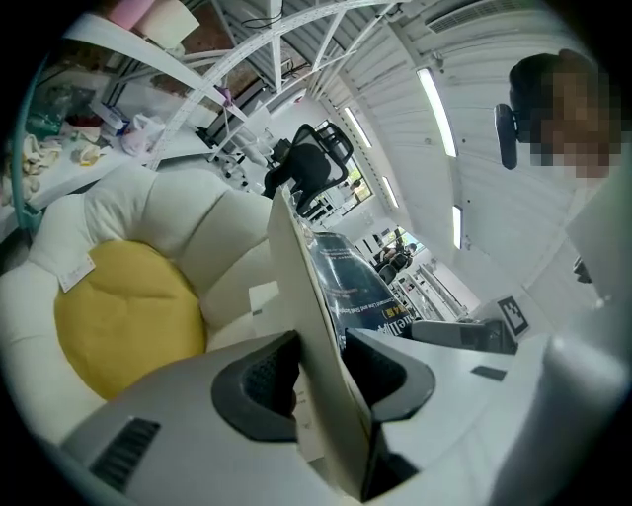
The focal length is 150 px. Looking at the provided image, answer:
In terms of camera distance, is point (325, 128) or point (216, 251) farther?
point (325, 128)

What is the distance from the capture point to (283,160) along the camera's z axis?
1055 mm

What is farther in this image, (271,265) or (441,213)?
(441,213)

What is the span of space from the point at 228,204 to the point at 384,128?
3.999 m

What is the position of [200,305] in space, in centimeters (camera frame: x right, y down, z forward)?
(-31.6, 13.6, 33.0)

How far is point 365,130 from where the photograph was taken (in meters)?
3.030

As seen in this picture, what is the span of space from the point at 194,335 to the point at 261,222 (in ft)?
1.126

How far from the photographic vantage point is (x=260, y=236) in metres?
0.398

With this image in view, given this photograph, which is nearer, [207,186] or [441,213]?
[207,186]

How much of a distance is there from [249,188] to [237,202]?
5.144ft

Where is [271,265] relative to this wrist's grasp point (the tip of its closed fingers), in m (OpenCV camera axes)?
(-0.118, -0.030, 0.228)

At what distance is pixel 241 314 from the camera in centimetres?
30.6

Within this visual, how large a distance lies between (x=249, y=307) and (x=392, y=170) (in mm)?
4403

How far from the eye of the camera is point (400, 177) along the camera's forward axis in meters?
3.522

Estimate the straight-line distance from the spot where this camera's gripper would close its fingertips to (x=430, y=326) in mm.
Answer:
108

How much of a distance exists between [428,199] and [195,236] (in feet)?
14.073

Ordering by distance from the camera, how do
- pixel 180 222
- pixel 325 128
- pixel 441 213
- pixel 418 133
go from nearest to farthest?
pixel 180 222, pixel 325 128, pixel 418 133, pixel 441 213

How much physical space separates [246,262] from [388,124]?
3928 millimetres

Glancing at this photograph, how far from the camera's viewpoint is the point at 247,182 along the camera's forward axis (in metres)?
1.659

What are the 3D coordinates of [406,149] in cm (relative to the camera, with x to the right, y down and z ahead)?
(193.0, -232.1, 259.4)

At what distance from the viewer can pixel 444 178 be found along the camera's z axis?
7.097 ft

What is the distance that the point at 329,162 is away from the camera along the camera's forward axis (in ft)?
3.066

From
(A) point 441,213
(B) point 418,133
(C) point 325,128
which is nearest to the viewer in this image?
(C) point 325,128

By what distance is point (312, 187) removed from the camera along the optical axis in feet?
3.669

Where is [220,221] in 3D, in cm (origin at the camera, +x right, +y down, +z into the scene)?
(-27.6, -9.5, 37.3)

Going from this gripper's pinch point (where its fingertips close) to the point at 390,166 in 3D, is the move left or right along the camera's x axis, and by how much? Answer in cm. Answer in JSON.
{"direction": "right", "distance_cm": 186.3}

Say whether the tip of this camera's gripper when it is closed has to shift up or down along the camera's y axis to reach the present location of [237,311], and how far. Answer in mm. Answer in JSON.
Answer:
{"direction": "down", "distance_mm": 78}
